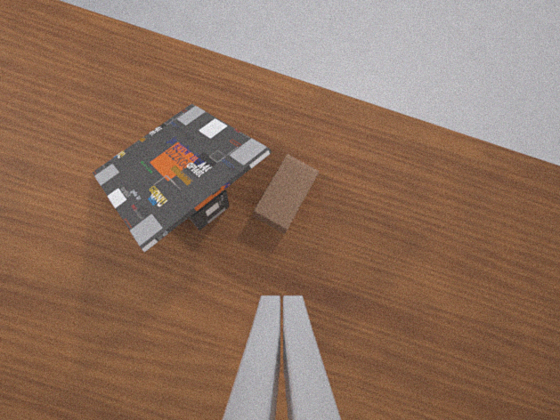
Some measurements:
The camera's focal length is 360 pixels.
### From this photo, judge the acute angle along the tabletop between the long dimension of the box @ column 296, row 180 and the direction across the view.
About 61 deg.

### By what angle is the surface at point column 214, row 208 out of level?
About 90 deg.

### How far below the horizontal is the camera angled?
About 74 deg.

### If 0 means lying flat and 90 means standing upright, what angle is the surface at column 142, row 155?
About 36 deg.

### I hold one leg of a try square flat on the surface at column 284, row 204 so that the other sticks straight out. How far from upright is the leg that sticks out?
About 0 deg.

